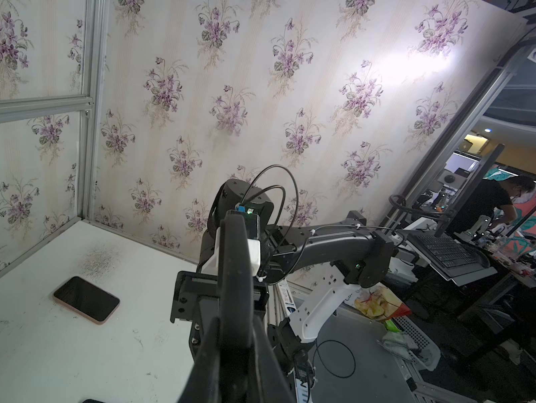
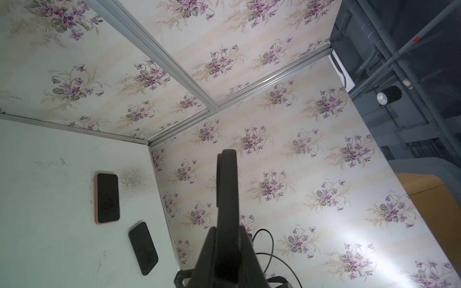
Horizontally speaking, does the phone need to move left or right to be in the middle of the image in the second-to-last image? Right.
